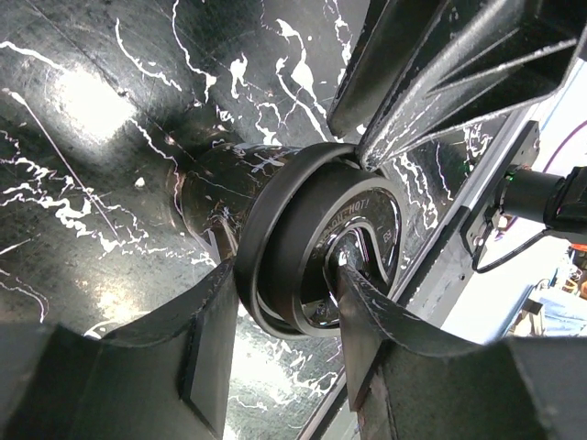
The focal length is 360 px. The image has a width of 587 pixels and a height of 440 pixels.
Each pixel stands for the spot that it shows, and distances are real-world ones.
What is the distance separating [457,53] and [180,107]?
13.7 cm

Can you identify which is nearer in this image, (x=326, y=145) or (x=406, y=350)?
(x=406, y=350)

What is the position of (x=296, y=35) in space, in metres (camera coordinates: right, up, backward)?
(0.001, 0.116, -0.219)

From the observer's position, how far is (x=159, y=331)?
0.074 m

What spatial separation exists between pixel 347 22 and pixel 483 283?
483 mm

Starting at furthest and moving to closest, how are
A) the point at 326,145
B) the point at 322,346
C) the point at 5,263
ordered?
the point at 322,346 → the point at 5,263 → the point at 326,145

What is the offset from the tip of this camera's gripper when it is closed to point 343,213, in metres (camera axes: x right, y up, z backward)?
(0.020, 0.023, 0.018)

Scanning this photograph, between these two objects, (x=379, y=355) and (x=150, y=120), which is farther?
(x=150, y=120)

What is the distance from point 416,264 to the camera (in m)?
0.415

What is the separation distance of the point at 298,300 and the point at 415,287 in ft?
1.092

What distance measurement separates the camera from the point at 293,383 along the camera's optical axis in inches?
12.97

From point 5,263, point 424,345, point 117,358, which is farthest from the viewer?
point 5,263

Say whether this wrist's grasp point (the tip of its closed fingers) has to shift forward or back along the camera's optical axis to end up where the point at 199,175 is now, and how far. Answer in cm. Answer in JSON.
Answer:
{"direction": "forward", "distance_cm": 3.9}

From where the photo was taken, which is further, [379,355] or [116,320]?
[116,320]

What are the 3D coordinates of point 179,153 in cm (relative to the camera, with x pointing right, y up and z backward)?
(-6.3, 3.8, -19.6)

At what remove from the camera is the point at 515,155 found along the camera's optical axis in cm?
46.5

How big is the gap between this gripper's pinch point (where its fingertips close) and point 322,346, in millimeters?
216

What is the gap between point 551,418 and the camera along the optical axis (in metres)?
0.033

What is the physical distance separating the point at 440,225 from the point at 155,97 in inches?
13.68

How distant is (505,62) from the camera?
4.57 inches

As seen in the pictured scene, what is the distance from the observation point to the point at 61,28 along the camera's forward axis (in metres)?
0.148

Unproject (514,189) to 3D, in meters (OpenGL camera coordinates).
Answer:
(0.281, 0.044, -0.454)

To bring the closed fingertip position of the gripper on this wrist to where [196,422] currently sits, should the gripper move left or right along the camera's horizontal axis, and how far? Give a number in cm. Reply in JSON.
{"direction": "left", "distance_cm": 2.0}

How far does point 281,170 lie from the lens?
128mm

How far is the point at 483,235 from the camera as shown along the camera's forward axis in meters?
0.472

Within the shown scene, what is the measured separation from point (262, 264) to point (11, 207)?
0.118 meters

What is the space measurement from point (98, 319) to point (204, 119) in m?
0.125
